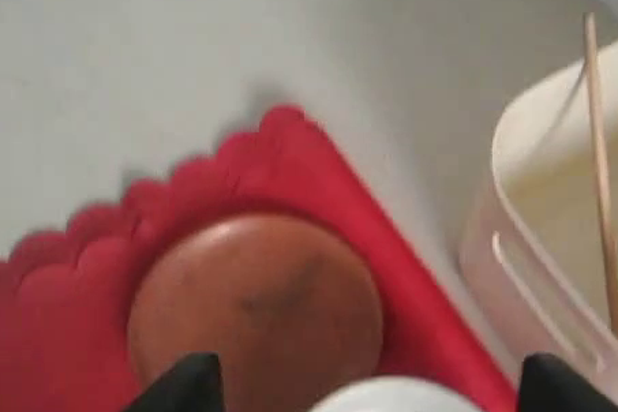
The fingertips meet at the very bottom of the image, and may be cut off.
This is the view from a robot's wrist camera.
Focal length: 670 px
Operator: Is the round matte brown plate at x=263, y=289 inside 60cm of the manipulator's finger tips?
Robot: Yes.
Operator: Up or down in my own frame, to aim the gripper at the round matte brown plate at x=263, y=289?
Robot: Down.
